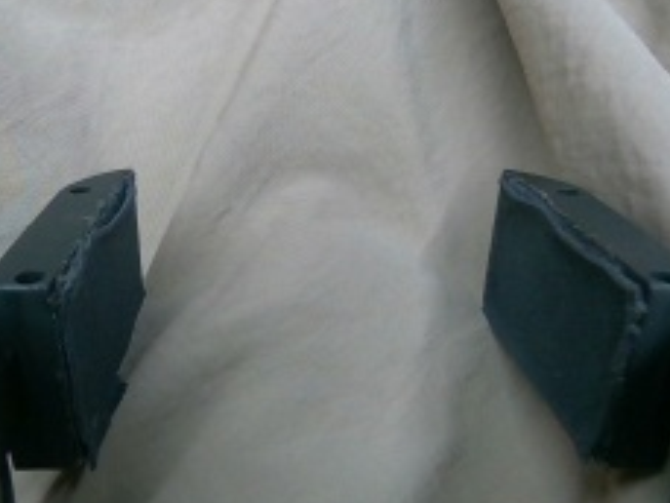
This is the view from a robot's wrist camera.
Estimate the distance from the camera to the surface at (270,267). 138 mm
Estimate the distance from the camera to the surface at (419,440). 113 mm
Estimate the distance from the camera to the surface at (536,197). 102 mm
Estimate the distance from the camera to the surface at (21,308). 73 mm
Estimate the distance from the camera to the surface at (472,214). 146 mm
Estimate the distance from the camera to the surface at (399,150). 155 mm
depth of the surface at (45,384) 76 mm
